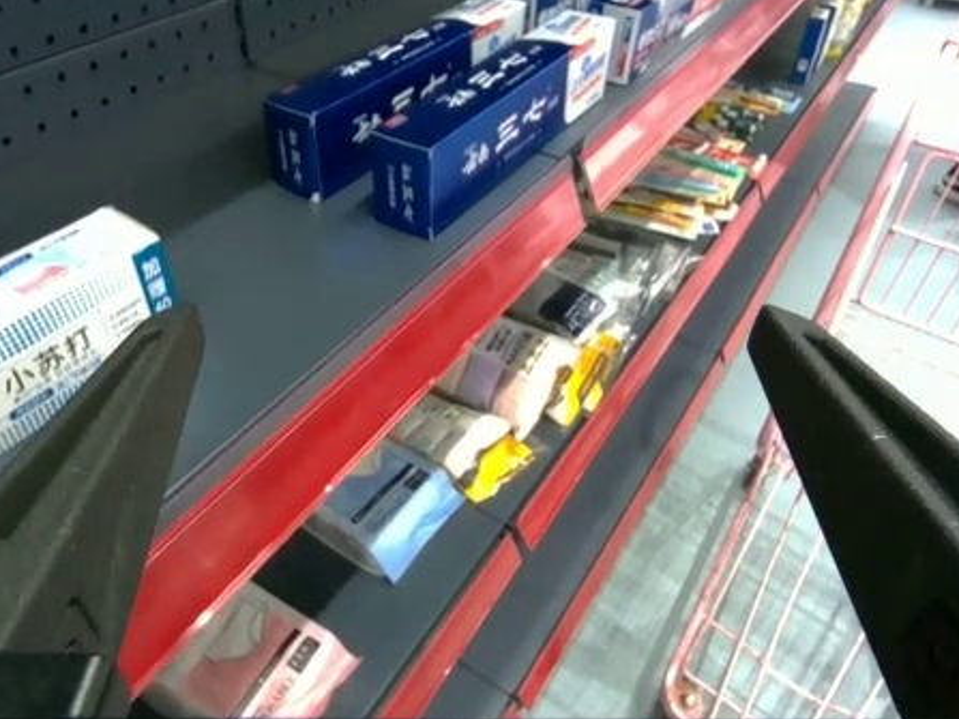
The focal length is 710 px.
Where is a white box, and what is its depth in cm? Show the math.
Pixel: (584, 31)
Edges: (562, 12), (602, 97)
Apparent size = sqrt((602 - 562)**2 + (97 - 12)**2) = 94 px
Physical size ~ 6.5 cm
Depth = focal length * physical size / apparent size = 710 * 6.5 / 94 = 49.1 cm
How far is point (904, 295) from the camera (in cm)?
177.4
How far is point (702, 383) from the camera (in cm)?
144.5
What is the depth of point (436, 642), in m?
0.664
